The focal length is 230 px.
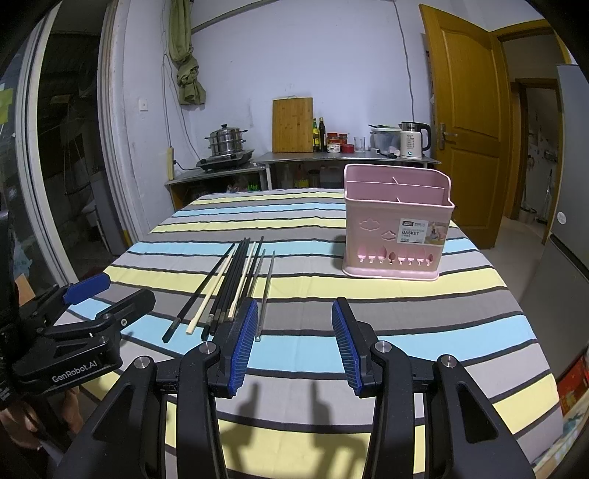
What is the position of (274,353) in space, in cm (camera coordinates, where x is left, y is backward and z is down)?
(1.7, -20.8, 10.6)

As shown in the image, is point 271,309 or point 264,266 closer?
point 271,309

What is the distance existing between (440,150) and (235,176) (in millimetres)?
1427

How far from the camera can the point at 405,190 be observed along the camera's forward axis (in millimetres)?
278

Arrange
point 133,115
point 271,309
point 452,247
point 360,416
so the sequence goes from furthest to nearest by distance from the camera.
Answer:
point 133,115, point 452,247, point 271,309, point 360,416

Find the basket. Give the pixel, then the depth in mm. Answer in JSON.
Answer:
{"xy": [396, 224], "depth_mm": 260}

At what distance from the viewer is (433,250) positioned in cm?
26.2

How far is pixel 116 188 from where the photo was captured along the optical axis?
3.620 feet

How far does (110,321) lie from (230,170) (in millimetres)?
1357

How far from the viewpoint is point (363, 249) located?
0.293 m

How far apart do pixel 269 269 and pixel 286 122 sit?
1.547 metres

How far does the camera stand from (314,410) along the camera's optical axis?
0.497ft

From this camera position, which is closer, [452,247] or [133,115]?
[452,247]

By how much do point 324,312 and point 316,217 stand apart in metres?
0.284

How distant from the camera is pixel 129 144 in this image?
3.308 ft

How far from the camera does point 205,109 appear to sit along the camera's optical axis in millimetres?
1559

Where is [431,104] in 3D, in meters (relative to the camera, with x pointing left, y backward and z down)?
(-1.136, -1.320, -1.161)

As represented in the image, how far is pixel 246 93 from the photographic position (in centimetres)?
148.5
